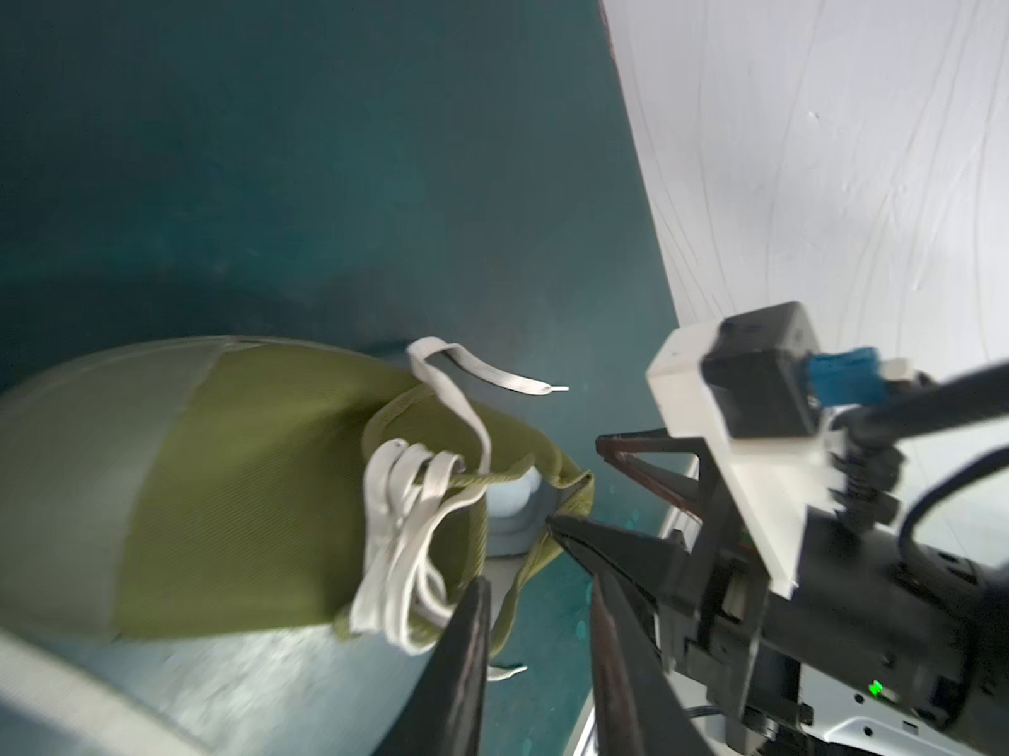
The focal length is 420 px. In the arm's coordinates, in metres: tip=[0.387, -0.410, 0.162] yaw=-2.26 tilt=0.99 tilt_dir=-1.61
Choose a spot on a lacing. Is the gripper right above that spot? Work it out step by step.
Lacing: pixel (412, 485)
Spot straight below the gripper: (370, 536)
Gap right in the image ≈ 0.011 m
Gap up in the image ≈ 0.015 m
Image right, in the arm's axes = (cos(yaw), sin(yaw)) = (cos(-2.26), sin(-2.26)) = (-0.636, -0.772)
Image up, in the arm's axes = (-sin(yaw), cos(yaw)) = (0.772, -0.636)
Move = gap right × image right + gap up × image up = 0.011 × (-0.636, -0.772) + 0.015 × (0.772, -0.636) = (0.005, -0.018) m
Target = tip + move = (0.387, -0.410) + (0.005, -0.018) = (0.392, -0.428) m
Distance to move = √(0.005² + (-0.018)²) = 0.019 m
Lined up (within 0.02 m)? 0.019 < 0.02, so yes
